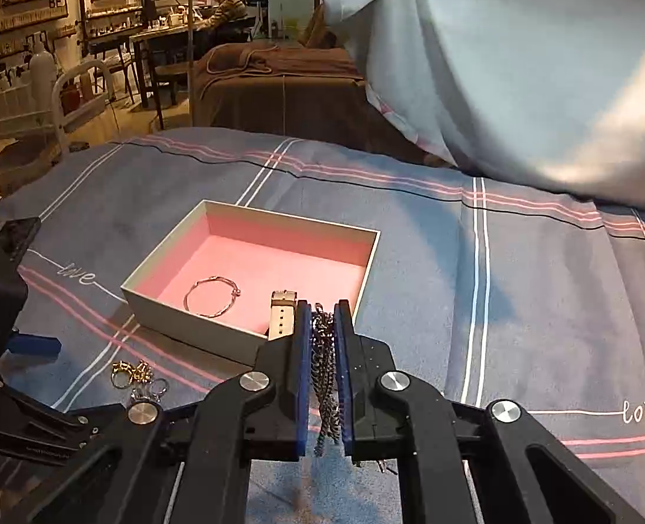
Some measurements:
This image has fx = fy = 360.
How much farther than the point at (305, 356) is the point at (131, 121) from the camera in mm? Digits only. 2547
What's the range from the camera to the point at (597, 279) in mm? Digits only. 348
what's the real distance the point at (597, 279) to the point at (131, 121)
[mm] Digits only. 3277
